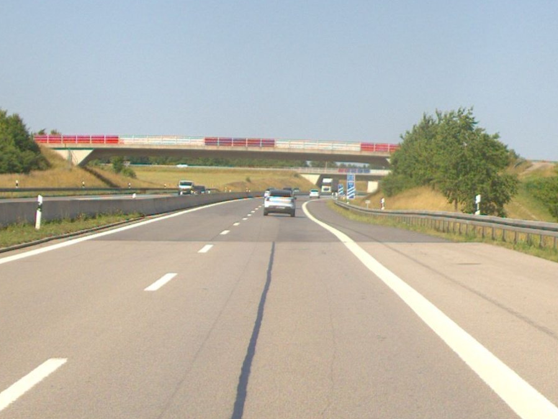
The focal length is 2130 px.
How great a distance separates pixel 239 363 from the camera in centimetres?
1779

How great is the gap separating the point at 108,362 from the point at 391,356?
2.52 metres

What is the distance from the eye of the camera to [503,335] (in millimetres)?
21019

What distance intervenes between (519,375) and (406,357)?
1.74 m

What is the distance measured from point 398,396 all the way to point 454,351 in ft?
12.6

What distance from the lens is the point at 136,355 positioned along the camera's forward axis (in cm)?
1851

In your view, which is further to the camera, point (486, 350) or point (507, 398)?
point (486, 350)

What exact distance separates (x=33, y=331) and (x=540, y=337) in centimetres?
498

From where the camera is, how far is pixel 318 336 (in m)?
20.5

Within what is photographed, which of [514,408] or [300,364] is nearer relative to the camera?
[514,408]

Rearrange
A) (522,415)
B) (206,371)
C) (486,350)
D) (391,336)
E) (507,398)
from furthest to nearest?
1. (391,336)
2. (486,350)
3. (206,371)
4. (507,398)
5. (522,415)

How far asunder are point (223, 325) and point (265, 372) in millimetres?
5794

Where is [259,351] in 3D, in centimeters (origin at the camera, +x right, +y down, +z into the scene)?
(-17, 124, 1877)

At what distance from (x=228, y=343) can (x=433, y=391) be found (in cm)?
449

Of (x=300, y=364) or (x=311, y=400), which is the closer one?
(x=311, y=400)

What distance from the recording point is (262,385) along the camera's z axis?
15620 millimetres

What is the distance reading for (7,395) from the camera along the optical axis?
14853 millimetres

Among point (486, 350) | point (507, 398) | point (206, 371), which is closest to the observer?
point (507, 398)

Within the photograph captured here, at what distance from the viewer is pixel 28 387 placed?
15.7 m

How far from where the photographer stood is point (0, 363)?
17.4 meters

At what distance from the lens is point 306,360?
1790 centimetres

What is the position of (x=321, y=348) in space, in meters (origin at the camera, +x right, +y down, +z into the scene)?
(0.39, 1.25, 19.19)

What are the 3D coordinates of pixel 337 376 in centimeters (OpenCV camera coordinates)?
(45, 129, 1655)
